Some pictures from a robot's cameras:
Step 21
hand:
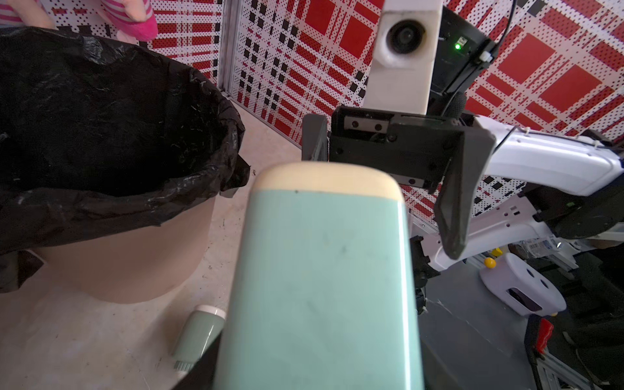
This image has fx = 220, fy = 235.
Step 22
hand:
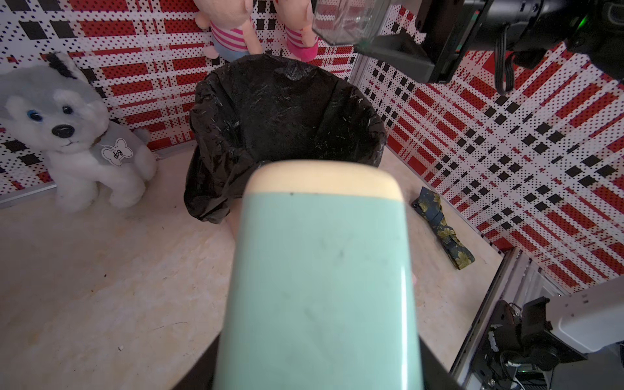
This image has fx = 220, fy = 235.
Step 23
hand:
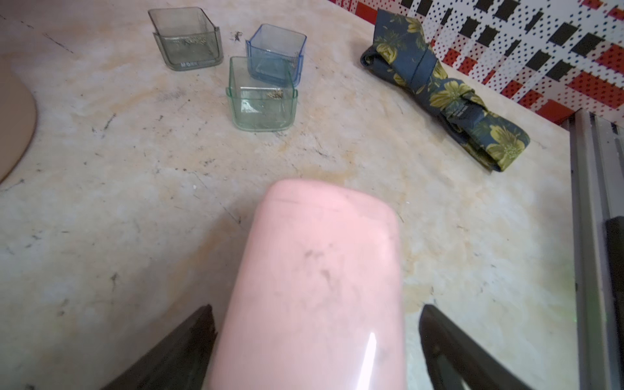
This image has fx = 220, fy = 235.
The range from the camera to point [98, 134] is 16.6 cm.
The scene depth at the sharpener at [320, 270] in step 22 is 5.7 cm.
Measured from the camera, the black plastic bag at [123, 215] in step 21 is 16.1 cm away.
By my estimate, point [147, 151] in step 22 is 45.8 cm from the camera.
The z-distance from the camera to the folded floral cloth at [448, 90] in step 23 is 22.9 cm.
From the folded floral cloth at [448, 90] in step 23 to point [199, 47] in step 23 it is 25.6 cm.
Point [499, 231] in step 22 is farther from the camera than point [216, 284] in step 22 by 28.1 cm.
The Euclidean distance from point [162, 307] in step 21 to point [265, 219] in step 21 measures 42.2 cm.
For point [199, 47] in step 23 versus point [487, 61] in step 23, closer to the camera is point [199, 47] in step 23.
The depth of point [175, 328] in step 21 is 35.5 cm.
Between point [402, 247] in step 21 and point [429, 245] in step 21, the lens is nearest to point [402, 247] in step 21.
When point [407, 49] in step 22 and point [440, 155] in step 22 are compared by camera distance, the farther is point [440, 155] in step 22.
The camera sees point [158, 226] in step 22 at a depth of 43.1 cm.
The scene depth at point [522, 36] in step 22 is 21.1 cm.
